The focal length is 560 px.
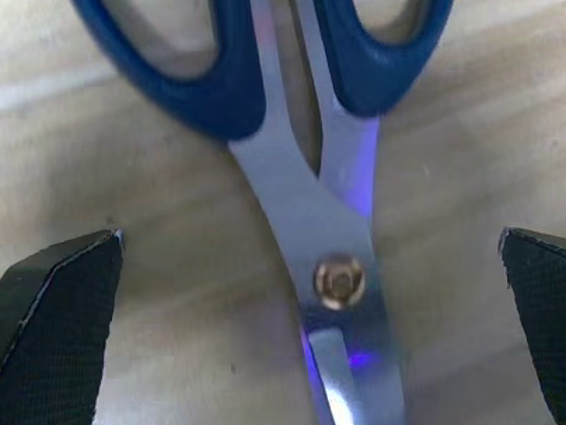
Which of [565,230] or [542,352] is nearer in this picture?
[542,352]

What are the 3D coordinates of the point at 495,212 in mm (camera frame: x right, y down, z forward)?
(46, 0, 122)

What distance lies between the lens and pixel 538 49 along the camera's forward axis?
4.98 inches

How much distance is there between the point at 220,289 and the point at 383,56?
0.058 metres

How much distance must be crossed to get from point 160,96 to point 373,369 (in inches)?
2.72

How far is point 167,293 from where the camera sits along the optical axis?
108mm

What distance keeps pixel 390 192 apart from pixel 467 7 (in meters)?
0.046

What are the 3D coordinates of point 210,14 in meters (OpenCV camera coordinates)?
(-0.015, -0.041, 0.112)

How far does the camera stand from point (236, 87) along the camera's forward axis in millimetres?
108

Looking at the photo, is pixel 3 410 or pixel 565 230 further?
pixel 565 230

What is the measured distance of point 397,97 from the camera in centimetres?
11.6

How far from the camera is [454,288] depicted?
11.8cm

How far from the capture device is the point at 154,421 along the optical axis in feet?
0.354

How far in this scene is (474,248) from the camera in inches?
4.73

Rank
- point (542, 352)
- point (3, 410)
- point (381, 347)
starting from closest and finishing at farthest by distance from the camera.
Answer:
point (3, 410) → point (542, 352) → point (381, 347)

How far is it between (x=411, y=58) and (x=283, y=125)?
32mm

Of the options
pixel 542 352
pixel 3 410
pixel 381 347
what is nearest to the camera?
pixel 3 410

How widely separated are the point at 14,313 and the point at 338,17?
0.082 meters

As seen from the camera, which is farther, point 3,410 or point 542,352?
point 542,352

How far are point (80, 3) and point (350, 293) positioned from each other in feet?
0.255

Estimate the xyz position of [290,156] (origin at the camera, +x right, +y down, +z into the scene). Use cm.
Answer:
(0.1, -1.1, 11.0)

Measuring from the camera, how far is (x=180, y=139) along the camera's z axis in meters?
0.108

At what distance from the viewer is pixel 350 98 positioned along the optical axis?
4.45 inches
